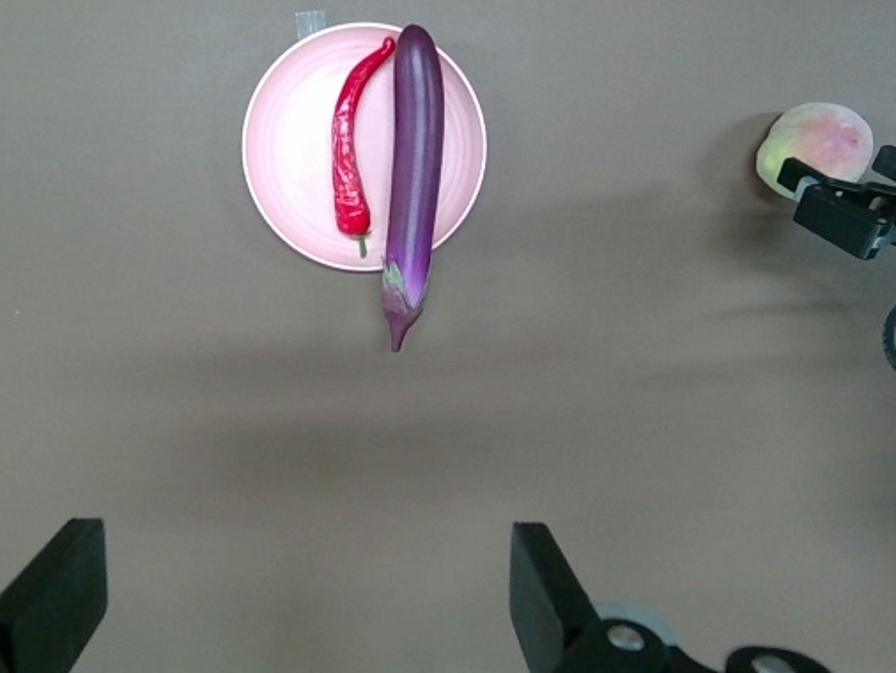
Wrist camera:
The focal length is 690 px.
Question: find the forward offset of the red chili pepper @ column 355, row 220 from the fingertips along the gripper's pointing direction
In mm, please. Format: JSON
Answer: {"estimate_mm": 400}

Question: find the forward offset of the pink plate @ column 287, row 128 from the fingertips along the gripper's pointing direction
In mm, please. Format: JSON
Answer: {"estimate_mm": 410}

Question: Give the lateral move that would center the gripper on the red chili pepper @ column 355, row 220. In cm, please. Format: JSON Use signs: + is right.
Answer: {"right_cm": 1.0}

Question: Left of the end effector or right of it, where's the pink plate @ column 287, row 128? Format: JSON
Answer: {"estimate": "left"}

